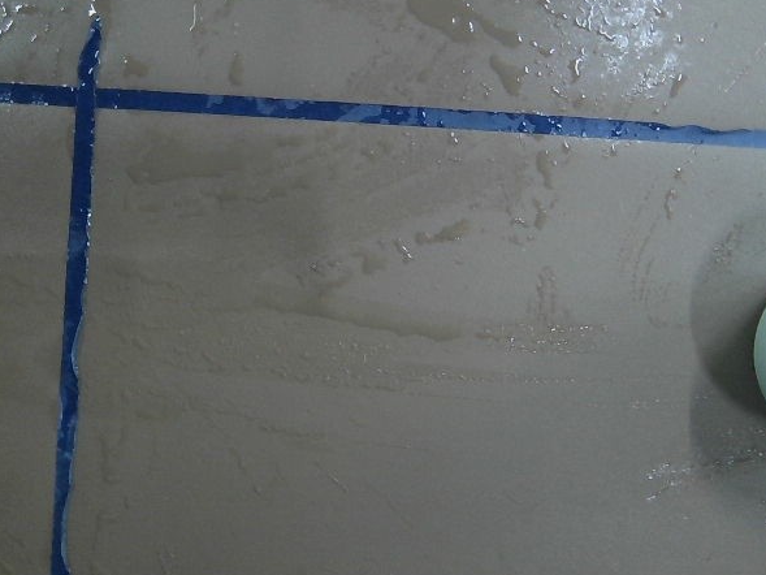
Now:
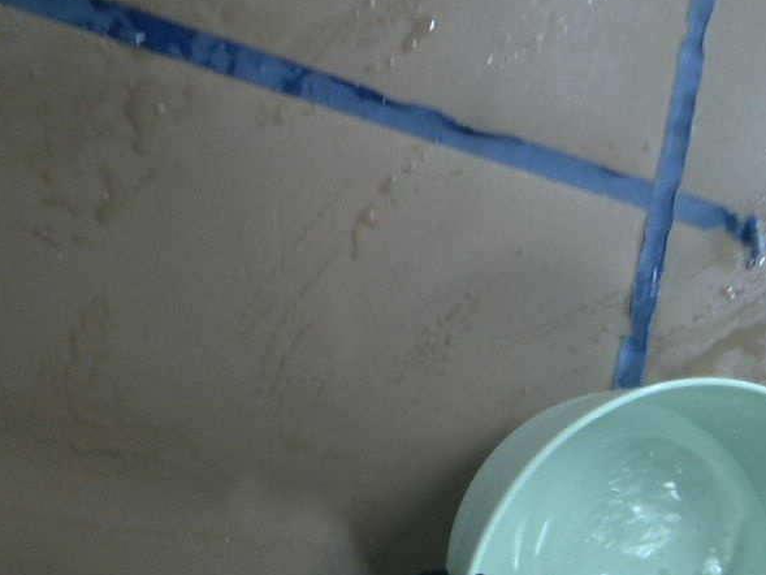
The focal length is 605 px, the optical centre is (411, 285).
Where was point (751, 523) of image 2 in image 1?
out of view
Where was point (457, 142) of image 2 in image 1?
[711, 140]
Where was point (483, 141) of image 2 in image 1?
[726, 135]
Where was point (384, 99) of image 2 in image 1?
[666, 127]
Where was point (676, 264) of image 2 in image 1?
out of view
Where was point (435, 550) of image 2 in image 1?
[745, 370]
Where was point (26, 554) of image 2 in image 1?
[541, 398]
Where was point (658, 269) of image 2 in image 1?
out of view
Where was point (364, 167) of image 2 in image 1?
[663, 167]
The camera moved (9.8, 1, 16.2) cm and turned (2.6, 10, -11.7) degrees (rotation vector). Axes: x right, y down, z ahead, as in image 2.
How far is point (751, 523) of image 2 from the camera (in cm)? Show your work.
In image 1: out of view, so can't triangulate
Depth by eye ≈ 19.8 cm
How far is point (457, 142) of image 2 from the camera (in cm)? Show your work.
In image 1: (711, 140)
Lens distortion: small
Corrected for the turn = (711, 140) rotated by (-2.6, -10, 11.7) degrees = (606, 226)
Shift in x = 606 - 457 = 149 px
Pixels from centre = 606 - 411 = 195 px
Depth = (focal length × move right - pixels from centre × move ahead) / shift = (605 × 9.8 - 195 × 16.2) / 149 = (5929 - 3159) / 149 = 2770 / 149 = 18.6 cm
